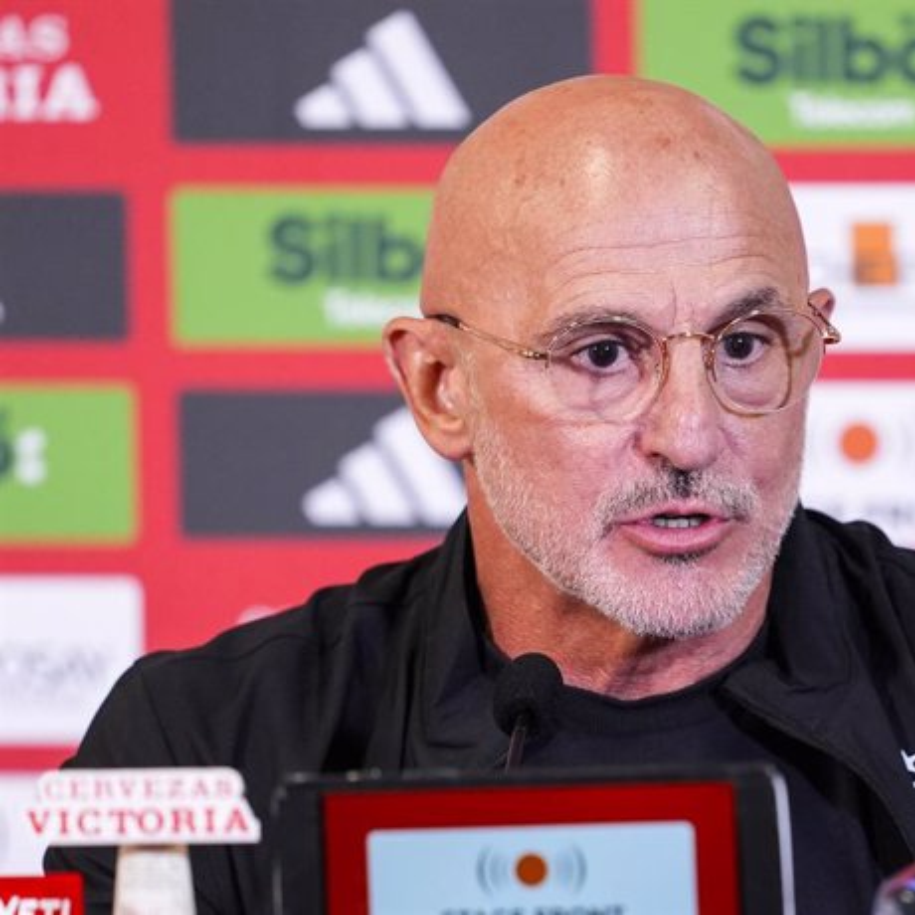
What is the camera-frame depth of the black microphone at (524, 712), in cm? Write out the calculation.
Edges: (535, 653), (513, 769)
Actual size across the view ≈ 4.9 cm
Apparent size = √((535 - 513)² + (769 - 653)²) = 118 px
Focal length ≈ 11440 px
Distance from the camera = focal length · actual size / apparent size = 11440 · 4.9 / 118 = 475.1 cm
